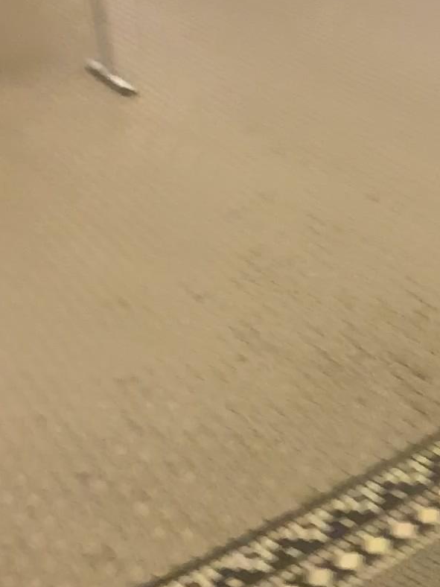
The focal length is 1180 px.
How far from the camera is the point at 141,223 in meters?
3.29

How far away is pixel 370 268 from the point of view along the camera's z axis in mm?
2933

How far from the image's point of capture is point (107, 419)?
251 centimetres

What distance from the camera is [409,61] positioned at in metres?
4.19

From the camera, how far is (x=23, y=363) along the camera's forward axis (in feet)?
8.98

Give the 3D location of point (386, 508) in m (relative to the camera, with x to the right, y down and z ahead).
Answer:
(0.31, 0.39, 2.16)

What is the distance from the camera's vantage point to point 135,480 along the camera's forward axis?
2317 millimetres

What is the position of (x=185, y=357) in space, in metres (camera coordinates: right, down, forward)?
(-0.08, 0.14, 2.68)

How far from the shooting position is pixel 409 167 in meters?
3.42

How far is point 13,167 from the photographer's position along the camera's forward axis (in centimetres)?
374

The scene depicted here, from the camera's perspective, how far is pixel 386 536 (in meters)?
2.09
